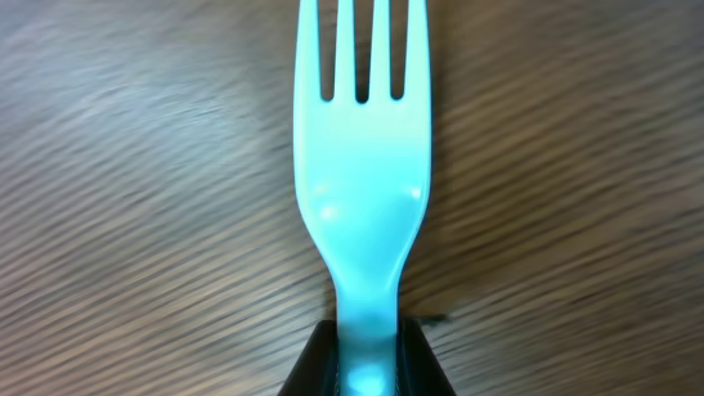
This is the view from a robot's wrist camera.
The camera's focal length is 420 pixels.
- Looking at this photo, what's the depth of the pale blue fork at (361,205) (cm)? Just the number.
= 8.2
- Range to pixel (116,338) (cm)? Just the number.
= 10.8
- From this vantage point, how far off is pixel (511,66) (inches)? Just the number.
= 3.0
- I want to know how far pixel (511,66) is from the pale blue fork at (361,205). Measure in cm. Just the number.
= 3.8
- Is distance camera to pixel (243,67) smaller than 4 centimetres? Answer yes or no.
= no
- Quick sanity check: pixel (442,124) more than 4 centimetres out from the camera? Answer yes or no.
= yes
